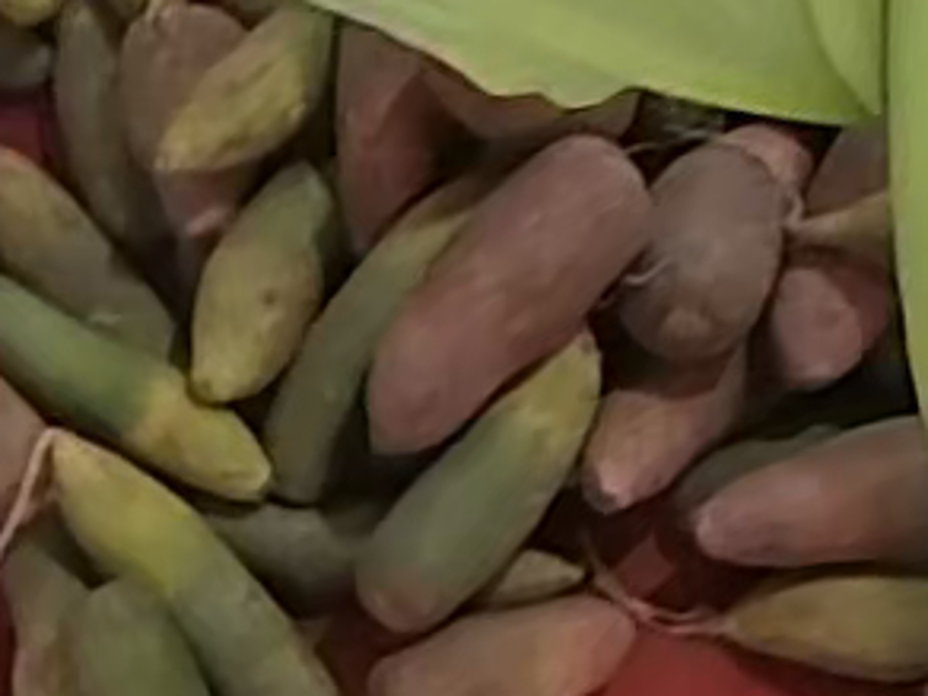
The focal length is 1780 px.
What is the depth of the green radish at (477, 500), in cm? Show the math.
Endpoints: (601, 360), (361, 606)
Actual size: about 16.5 cm
Size in pixels = sqrt((601 - 361)^2 + (606 - 360)^2) = 344 px
Depth = focal length * actual size / size in pixels = 1780 * 16.5 / 344 = 85.4 cm
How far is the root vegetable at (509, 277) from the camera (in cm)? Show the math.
Endpoints: (616, 145), (379, 454)
Actual size: about 18.3 cm
Size in pixels = sqrt((616 - 379)^2 + (454 - 145)^2) = 389 px
Depth = focal length * actual size / size in pixels = 1780 * 18.3 / 389 = 83.7 cm
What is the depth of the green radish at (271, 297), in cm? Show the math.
Endpoints: (321, 174), (201, 398)
Actual size: about 12.9 cm
Size in pixels = sqrt((321 - 201)^2 + (398 - 174)^2) = 254 px
Depth = focal length * actual size / size in pixels = 1780 * 12.9 / 254 = 90.4 cm
